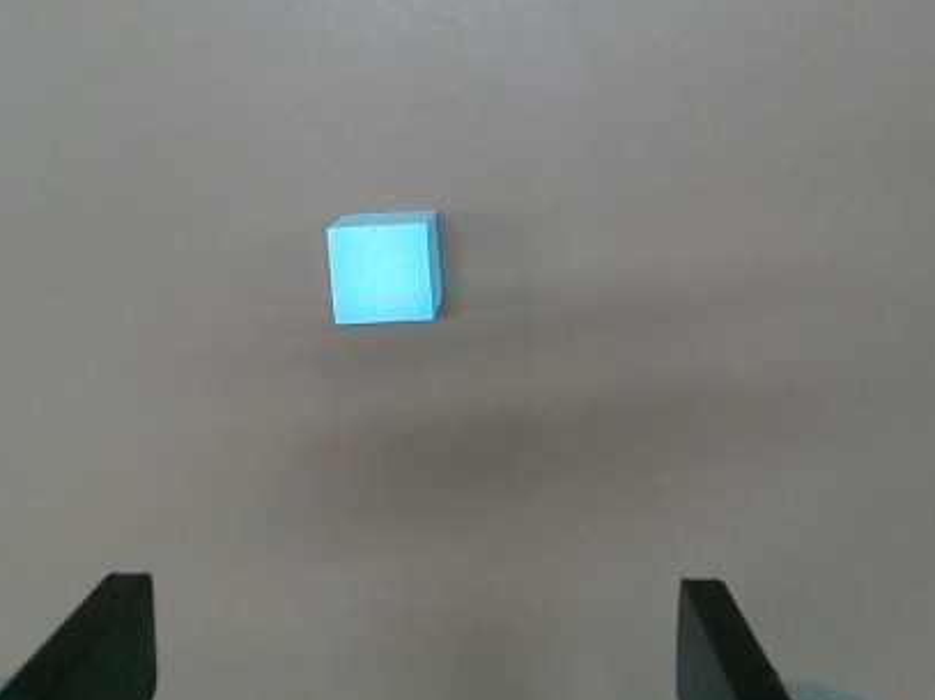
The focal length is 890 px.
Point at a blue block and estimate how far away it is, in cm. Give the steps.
Pixel: (384, 251)
Edges: (328, 271), (438, 264)
Span in pixels = √((438 − 328)² + (271 − 264)²) = 110 px
Real span ≈ 6.8 cm
Depth = focal length × real span ÷ span in pixels = 890 × 6.8 ÷ 110 = 55.0 cm
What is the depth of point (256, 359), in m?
0.61
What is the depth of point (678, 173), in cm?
56.8
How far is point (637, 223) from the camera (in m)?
0.58
